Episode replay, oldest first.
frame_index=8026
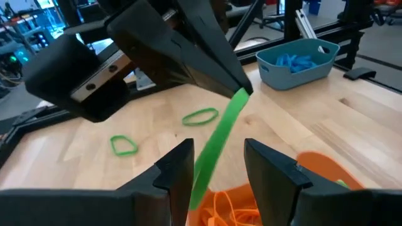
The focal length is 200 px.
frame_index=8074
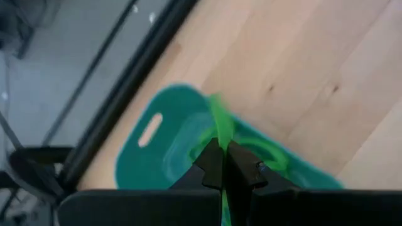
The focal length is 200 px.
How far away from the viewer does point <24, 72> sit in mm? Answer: Approx. 1825 mm
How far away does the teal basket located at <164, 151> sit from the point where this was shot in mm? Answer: Approx. 204 mm
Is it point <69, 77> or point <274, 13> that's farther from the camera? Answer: Point <69, 77>
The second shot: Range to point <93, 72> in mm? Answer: Approx. 1492 mm
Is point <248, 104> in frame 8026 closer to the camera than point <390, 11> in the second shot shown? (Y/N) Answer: N
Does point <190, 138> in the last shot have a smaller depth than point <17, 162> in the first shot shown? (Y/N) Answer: Y
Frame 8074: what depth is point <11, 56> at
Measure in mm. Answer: Approx. 1925 mm
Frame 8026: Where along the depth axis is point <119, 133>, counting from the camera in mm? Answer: Approx. 407 mm
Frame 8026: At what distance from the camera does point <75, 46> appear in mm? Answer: Approx. 124 mm
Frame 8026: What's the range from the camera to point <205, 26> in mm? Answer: Approx. 112 mm
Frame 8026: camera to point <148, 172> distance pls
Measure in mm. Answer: Approx. 69 mm
